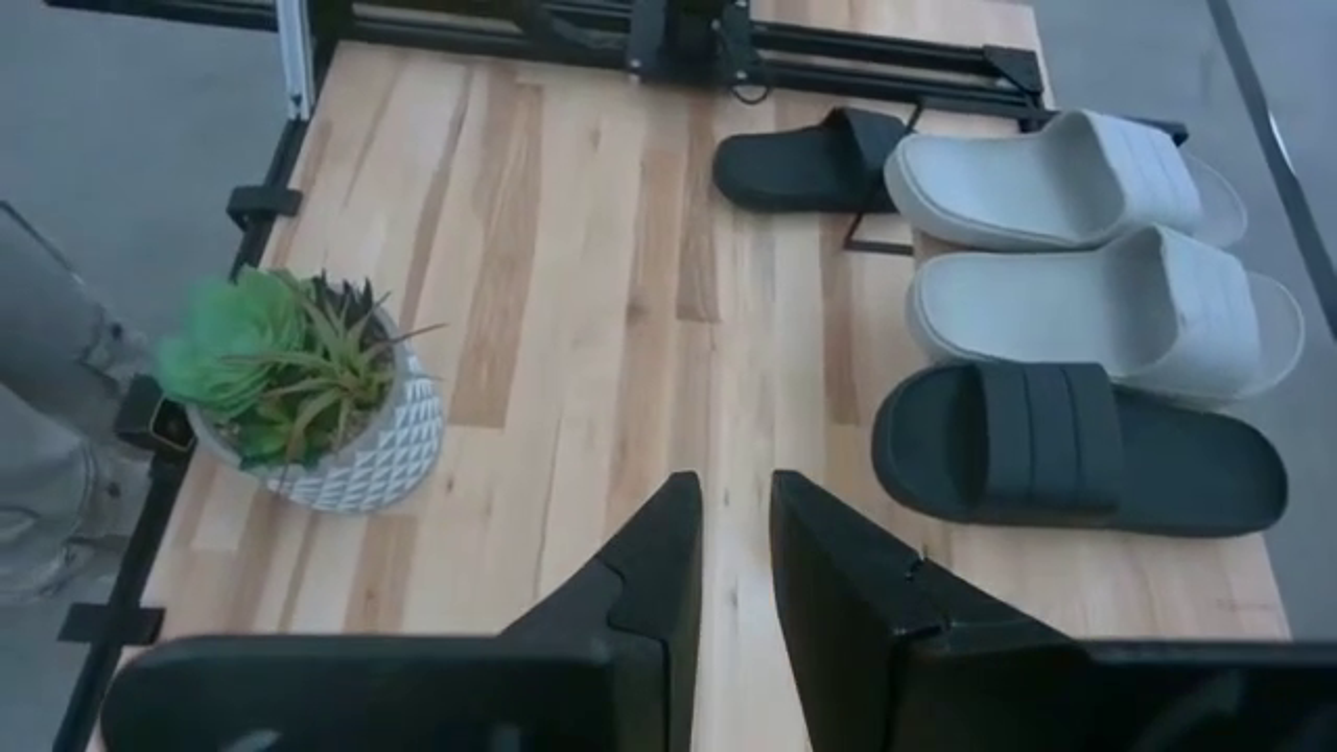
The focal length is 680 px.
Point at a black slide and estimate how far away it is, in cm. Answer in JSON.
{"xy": [1014, 445], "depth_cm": 35.8}
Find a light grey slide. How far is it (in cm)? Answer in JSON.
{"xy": [1056, 189], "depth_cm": 46.0}
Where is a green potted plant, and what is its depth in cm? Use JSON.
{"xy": [295, 377], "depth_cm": 38.6}
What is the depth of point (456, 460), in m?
0.53
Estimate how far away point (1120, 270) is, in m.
0.43
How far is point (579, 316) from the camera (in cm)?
58.9
